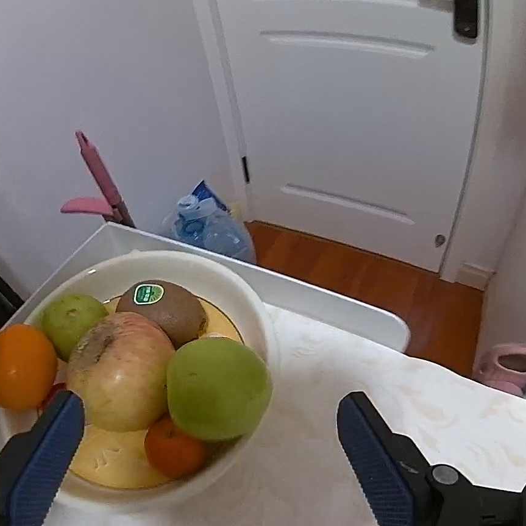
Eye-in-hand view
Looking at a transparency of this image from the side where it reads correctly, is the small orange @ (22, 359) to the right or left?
left

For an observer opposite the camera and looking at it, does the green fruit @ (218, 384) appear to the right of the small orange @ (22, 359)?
no

